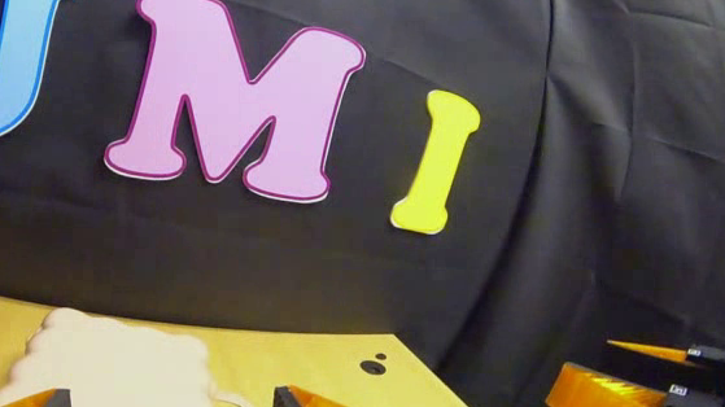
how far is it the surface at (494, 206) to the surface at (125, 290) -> Roughly 804 millimetres.
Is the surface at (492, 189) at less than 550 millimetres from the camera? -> Nope.
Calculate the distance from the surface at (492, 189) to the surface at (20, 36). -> Roughly 941 millimetres.
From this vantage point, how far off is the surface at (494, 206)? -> Roughly 949 millimetres.
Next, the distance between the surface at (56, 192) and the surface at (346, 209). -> Roughly 475 millimetres.
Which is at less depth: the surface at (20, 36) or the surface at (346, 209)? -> The surface at (20, 36).
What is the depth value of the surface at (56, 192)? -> Roughly 484 millimetres.
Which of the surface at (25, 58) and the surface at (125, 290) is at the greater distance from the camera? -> The surface at (125, 290).
